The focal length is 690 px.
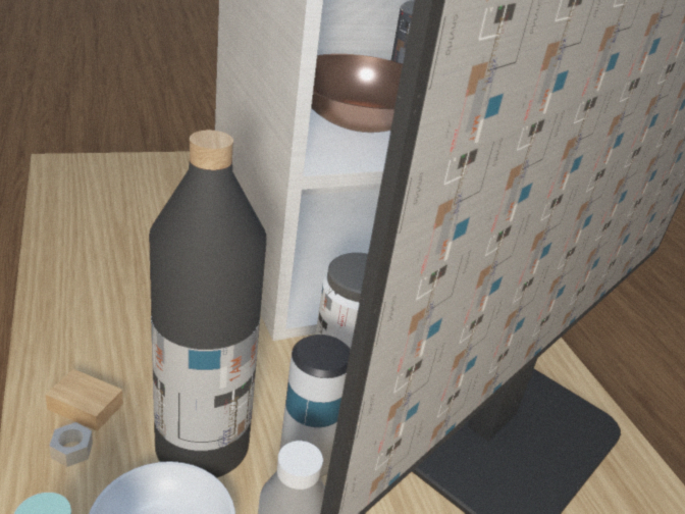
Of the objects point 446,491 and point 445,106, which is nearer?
point 445,106

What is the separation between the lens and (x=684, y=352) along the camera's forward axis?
2078 millimetres

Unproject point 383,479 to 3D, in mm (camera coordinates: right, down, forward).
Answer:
(28, 151, 470)

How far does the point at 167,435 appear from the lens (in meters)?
0.595

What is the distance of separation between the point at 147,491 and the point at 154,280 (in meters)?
0.195

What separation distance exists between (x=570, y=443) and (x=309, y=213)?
1.575ft

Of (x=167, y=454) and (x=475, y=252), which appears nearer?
(x=475, y=252)

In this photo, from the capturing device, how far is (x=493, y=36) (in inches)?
11.94

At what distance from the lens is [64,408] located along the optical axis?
647mm

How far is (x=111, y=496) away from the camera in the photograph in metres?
0.567

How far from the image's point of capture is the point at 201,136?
19.02 inches

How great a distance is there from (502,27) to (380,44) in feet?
2.218

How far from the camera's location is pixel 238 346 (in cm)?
54.4

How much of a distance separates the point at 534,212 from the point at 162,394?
33.2 cm

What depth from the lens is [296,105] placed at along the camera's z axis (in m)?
0.630

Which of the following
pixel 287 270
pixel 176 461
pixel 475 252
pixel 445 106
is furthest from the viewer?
pixel 287 270

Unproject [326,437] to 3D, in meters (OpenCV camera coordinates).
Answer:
(-0.014, 0.156, 0.602)

